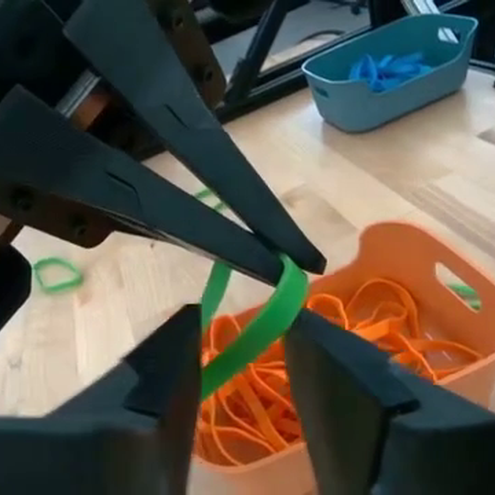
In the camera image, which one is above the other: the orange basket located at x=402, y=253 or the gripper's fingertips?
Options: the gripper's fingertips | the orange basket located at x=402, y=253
the orange basket located at x=402, y=253
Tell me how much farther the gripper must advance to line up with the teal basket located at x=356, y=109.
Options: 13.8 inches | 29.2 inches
13.8 inches
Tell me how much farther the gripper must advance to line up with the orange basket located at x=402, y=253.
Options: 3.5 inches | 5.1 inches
5.1 inches
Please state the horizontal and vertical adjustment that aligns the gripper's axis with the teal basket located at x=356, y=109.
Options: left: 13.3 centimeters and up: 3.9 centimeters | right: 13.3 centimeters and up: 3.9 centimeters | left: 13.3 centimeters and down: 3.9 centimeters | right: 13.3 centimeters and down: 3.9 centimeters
right: 13.3 centimeters and up: 3.9 centimeters
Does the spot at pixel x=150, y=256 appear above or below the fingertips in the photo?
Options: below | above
above
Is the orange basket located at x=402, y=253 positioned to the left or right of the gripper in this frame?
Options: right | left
right
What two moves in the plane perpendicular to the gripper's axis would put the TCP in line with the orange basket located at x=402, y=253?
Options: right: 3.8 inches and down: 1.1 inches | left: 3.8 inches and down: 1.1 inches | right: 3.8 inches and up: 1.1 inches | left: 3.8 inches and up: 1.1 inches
right: 3.8 inches and down: 1.1 inches
